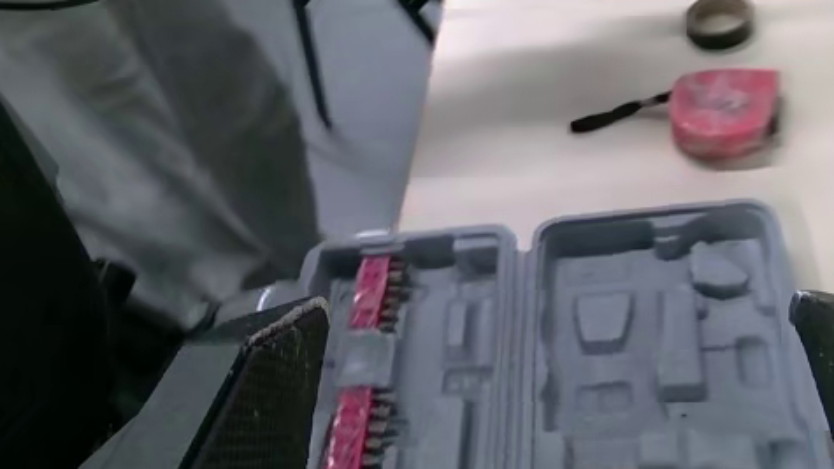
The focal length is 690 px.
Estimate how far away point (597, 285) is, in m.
0.35
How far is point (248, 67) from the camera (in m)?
0.88
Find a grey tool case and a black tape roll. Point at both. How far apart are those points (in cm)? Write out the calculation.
Grey tool case: pixel (608, 454), depth ≈ 29.4 cm
Black tape roll: pixel (720, 20), depth ≈ 44.3 cm
Difference in the image plane ≈ 25.7 cm
Depth difference = 44.3 - 29.4 = 14.9 cm
Distance = √(difference in the image plane² + depth difference²) = √(25.7² + 14.9²) = 29.7 cm
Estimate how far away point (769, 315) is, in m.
0.31
